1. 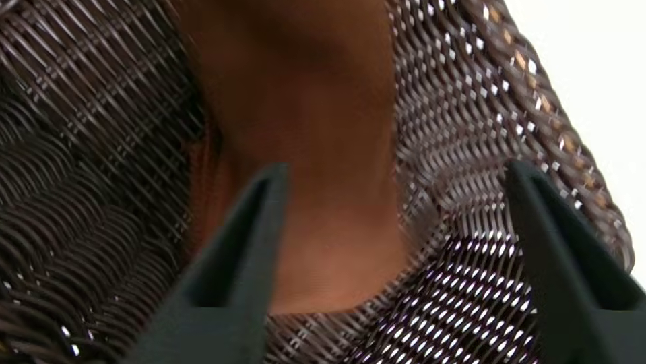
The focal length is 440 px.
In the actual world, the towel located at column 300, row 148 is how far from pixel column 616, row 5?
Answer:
Close to 12.9 inches.
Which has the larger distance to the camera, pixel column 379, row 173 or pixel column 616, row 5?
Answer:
It would be pixel column 616, row 5.
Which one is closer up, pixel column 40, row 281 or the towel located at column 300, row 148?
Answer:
It looks like pixel column 40, row 281 is nearer.
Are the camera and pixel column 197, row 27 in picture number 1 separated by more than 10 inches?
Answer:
no
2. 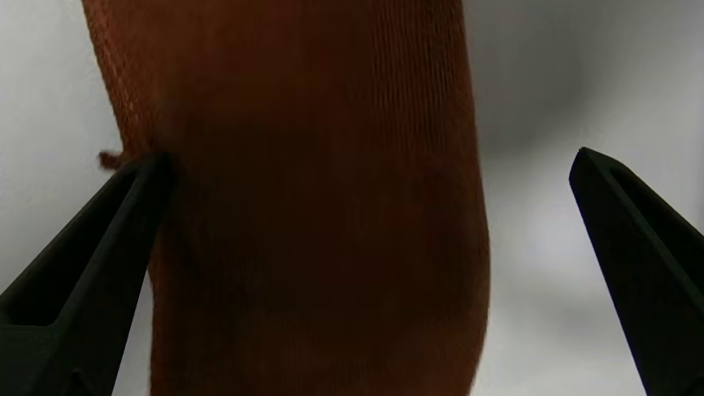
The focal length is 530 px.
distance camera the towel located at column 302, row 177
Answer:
Approximately 5.2 inches.
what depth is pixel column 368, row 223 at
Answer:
Estimated at 5.3 inches.
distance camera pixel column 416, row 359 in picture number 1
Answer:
Somewhere near 9.1 inches.
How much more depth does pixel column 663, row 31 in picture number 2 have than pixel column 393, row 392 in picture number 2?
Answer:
About 1.7 inches further away.
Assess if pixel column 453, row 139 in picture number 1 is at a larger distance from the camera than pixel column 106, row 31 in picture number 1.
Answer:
yes
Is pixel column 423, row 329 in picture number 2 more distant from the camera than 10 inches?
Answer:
no
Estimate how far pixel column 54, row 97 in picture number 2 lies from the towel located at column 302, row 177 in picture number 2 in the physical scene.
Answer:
Around 3.0 inches, point to point.
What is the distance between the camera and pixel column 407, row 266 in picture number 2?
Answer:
Approximately 5.4 inches.
